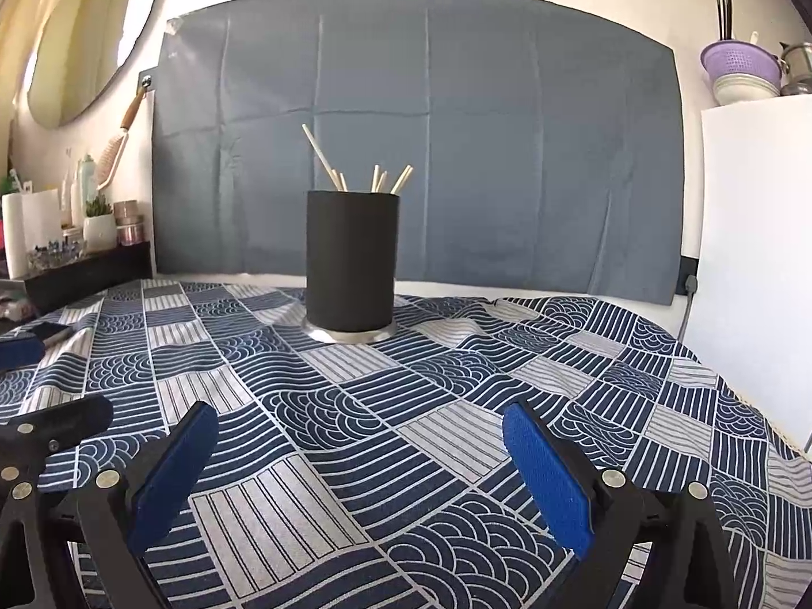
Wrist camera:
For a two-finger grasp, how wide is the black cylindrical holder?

9.7 centimetres.

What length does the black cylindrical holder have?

14.8 centimetres.

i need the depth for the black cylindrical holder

35.2 centimetres.

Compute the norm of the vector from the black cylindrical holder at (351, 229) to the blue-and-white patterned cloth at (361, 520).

26.9 centimetres.

